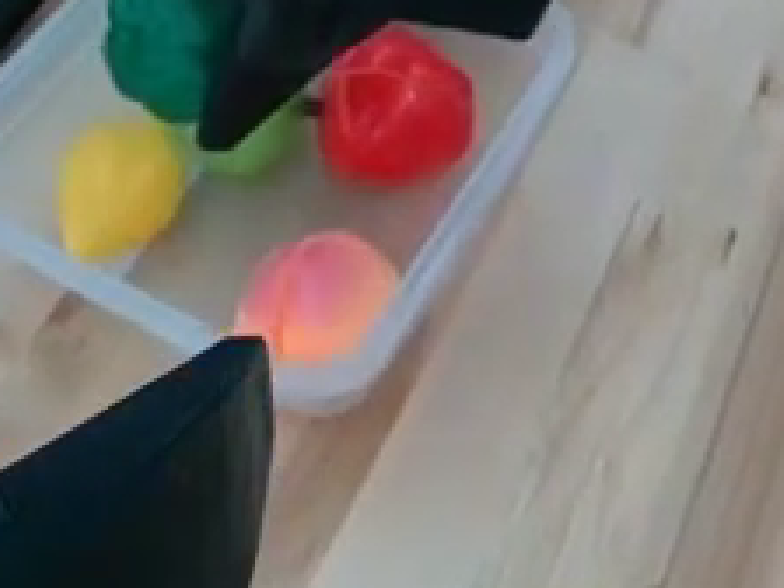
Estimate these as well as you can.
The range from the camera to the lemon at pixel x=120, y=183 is 0.39 meters.
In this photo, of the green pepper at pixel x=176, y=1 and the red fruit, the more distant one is the red fruit.
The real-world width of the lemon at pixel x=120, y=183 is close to 0.05 meters.
